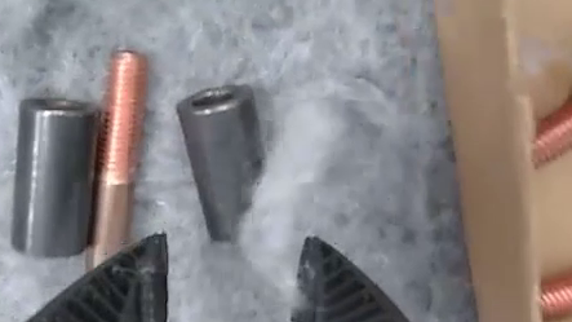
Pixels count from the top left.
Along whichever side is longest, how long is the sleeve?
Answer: 3.4 centimeters
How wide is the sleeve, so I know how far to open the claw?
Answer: 1.8 centimeters
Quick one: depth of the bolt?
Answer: 14.3 centimeters
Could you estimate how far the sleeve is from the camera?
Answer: 14.3 centimeters
